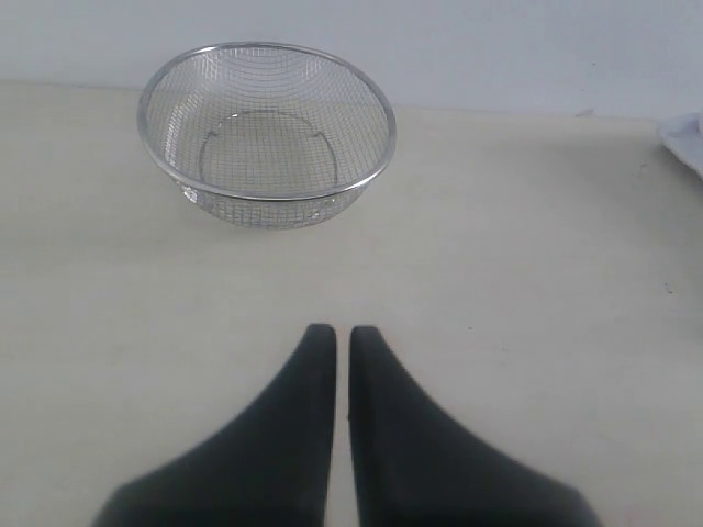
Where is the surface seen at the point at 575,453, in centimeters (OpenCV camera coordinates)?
(12.5, 11.9, 30.2)

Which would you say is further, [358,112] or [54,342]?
[358,112]

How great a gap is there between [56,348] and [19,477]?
0.274 ft

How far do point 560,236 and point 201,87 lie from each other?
0.385 metres

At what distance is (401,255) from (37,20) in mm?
481

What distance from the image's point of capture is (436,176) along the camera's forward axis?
537 millimetres

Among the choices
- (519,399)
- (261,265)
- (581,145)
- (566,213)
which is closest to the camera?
(519,399)

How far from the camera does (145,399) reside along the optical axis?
30.7 cm

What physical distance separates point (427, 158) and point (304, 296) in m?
0.248

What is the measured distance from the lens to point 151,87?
48.2 centimetres

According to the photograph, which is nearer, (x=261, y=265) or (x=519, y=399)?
(x=519, y=399)

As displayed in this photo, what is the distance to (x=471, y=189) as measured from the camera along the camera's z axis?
522 millimetres

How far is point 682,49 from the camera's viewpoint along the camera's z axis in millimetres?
630

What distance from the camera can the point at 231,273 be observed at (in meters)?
0.397

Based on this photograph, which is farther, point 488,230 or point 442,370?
point 488,230

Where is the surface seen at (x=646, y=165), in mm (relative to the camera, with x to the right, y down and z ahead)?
(322, -80, 592)

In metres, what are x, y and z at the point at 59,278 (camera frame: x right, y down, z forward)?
(-0.201, 0.027, 0.379)

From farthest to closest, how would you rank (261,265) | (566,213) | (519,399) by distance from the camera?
(566,213)
(261,265)
(519,399)

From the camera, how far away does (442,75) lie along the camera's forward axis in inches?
25.36

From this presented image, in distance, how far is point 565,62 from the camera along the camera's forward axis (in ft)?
2.087

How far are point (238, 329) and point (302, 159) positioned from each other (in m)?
0.227

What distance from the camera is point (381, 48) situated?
2.042 feet

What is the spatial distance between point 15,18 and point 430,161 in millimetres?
471
